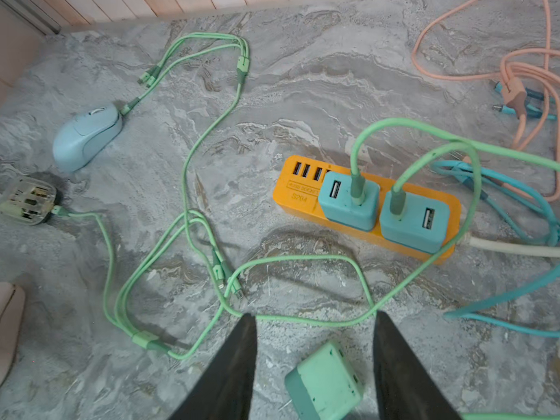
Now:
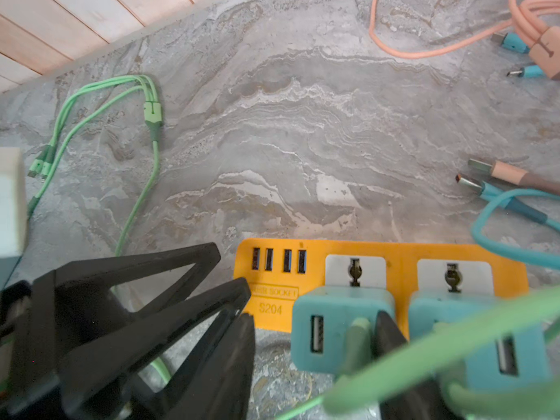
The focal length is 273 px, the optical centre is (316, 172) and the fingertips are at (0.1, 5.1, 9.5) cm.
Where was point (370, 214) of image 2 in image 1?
[377, 169]
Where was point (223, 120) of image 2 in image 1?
[292, 84]
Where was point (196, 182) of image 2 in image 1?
[261, 119]
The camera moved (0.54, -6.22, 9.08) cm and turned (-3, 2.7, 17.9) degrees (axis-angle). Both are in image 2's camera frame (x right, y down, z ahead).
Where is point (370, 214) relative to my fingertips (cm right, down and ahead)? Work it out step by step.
In image 1: (377, 169)
Lens distortion: small
With the camera's turn undone = (377, 169) rotated by (3, -2.7, -17.9) degrees = (358, 138)
Shift in y = 138 - 214 = -76 px
Pixels from centre = 138 - 172 = -34 px
Depth = (focal length * move down - pixels from centre * move ahead) / shift = (273 * (-6.22) - (-34) * 9.08) / (-76) = (-1698.06 - (-308.72)) / (-76) = -1389.34 / (-76) = 18.3 cm
Right of the camera: about 3.6 cm
Down from the camera: about 2.6 cm
Offset = (right, down, depth) - fingertips = (3.6, 2.6, 18.3) - (0.1, 5.1, 9.5) = (3.5, -2.5, 8.8) cm
Would closing now pinch that exact spot? no
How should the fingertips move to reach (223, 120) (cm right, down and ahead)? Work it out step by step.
In image 1: (292, 84)
Lens distortion: small, but non-square pixels can throw off triangulation
Depth by eye: about 25.7 cm
Right of the camera: about -8.8 cm
Down from the camera: about -4.6 cm
Offset = (right, down, depth) - fingertips = (-8.8, -4.6, 25.7) - (0.1, 5.1, 9.5) = (-8.9, -9.7, 16.2) cm
Would closing now pinch that exact spot? no
